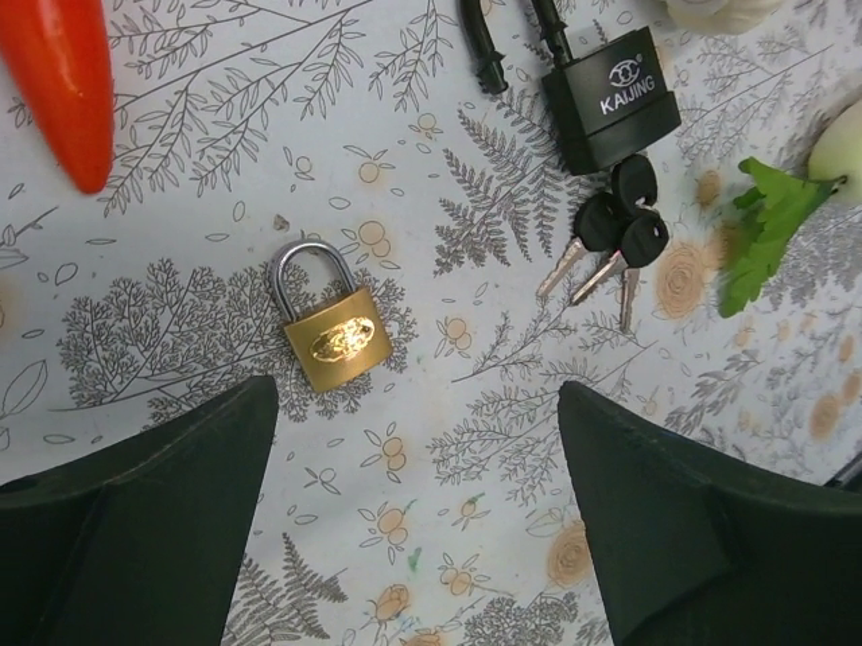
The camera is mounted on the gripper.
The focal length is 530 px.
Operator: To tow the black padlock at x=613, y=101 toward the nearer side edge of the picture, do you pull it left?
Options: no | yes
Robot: no
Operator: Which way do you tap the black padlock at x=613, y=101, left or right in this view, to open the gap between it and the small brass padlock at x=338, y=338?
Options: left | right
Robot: right
